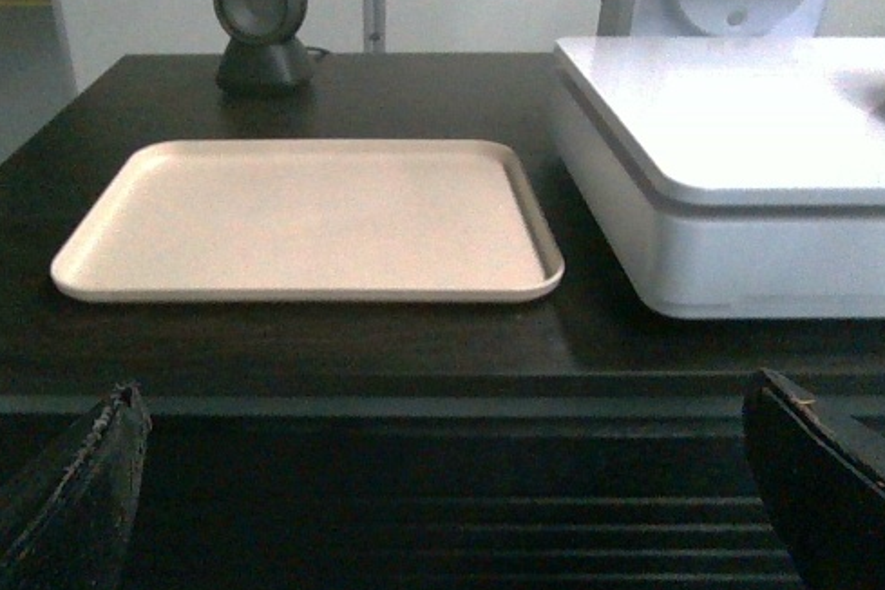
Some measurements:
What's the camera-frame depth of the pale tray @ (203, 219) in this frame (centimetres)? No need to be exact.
50
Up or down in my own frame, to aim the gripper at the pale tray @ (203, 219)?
down
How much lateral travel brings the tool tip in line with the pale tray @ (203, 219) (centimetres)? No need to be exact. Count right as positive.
-13
